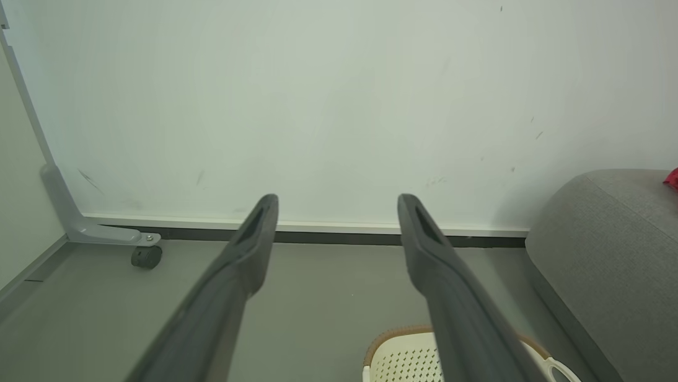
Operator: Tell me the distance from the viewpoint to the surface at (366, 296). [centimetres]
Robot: 67 centimetres.
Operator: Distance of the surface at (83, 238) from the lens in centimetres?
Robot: 63 centimetres.
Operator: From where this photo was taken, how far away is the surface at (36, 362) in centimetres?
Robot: 48 centimetres.
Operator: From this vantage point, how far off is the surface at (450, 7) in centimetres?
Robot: 54 centimetres.
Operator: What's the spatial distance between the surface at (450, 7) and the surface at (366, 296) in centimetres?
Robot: 61 centimetres.
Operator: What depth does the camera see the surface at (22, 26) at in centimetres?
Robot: 51 centimetres.
